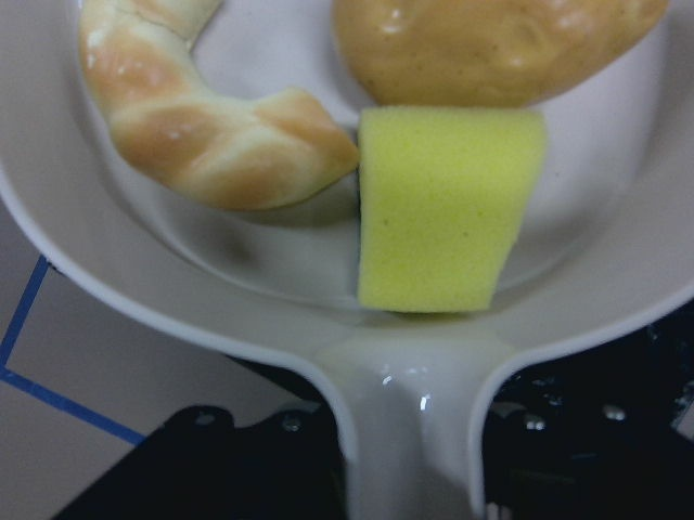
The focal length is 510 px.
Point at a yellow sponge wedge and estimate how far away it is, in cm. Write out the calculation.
Location: (445, 205)
Opposite edges: (452, 107), (452, 312)
Size in the image = 312 - 107 = 205 px
True size ≈ 5.9 cm
Distance from the camera = focal length · true size / size in the image = 510 · 5.9 / 205 = 14.7 cm
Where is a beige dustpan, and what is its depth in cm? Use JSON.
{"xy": [163, 294], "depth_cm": 13.9}
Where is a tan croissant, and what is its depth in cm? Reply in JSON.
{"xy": [205, 130], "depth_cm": 14.4}
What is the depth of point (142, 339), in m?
0.35
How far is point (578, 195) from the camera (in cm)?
17.4
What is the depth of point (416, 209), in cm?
14.2
